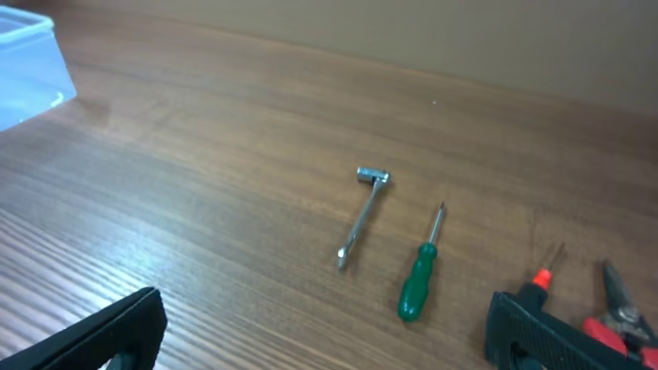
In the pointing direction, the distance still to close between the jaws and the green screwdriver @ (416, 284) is 12.3 centimetres.
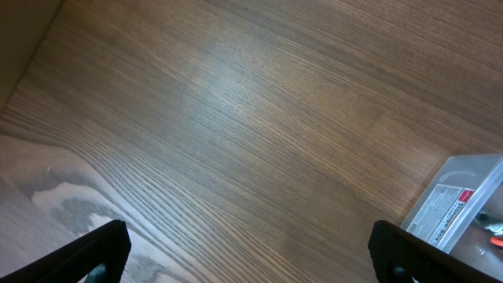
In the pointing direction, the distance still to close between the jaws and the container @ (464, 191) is 11.8 centimetres.
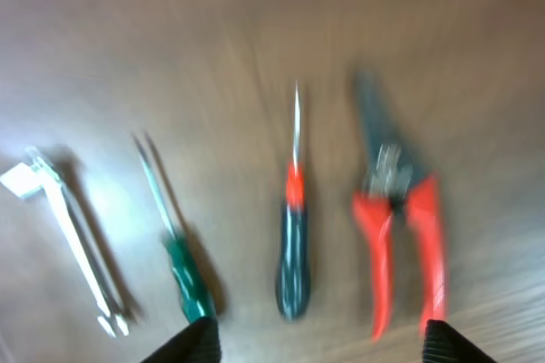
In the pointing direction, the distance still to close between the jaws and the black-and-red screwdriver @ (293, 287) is 11.3 centimetres.
